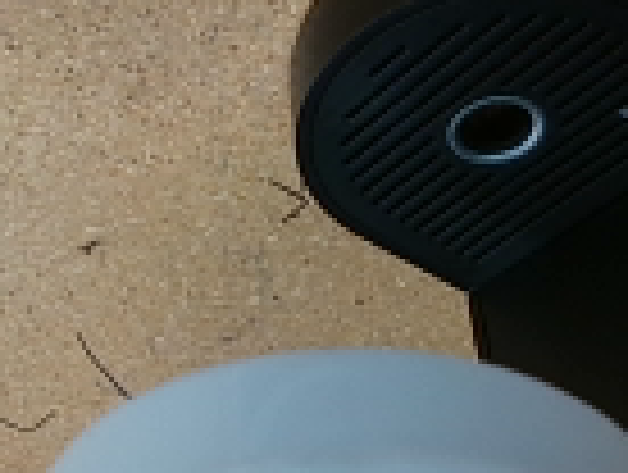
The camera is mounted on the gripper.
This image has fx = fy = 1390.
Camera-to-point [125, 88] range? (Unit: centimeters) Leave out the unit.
42.5

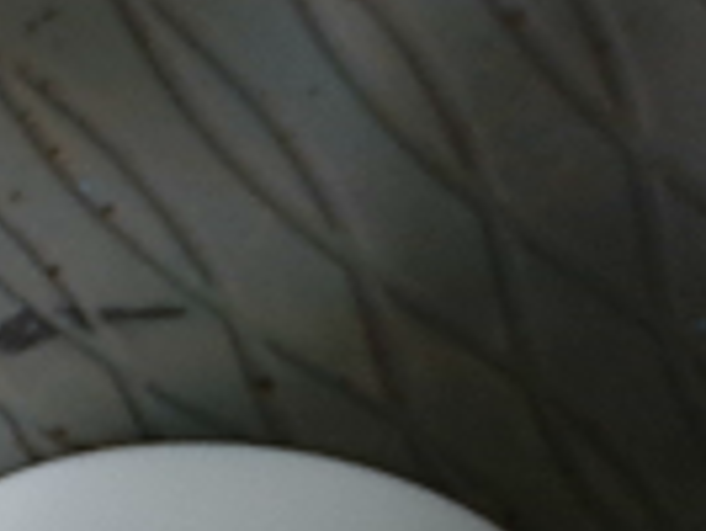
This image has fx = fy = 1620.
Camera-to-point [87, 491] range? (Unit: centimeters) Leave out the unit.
11.9

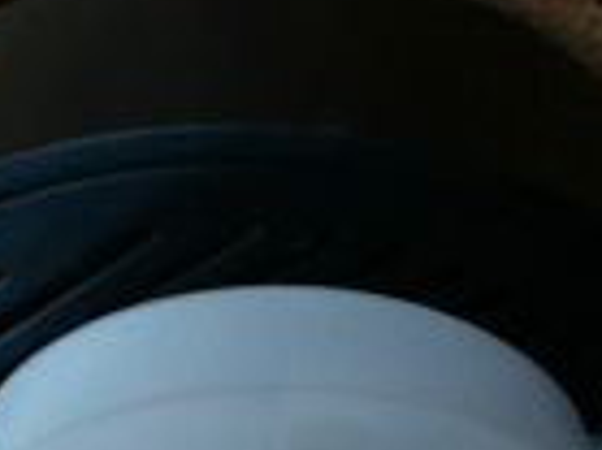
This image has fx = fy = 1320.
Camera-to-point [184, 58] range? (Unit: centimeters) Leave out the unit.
13.2

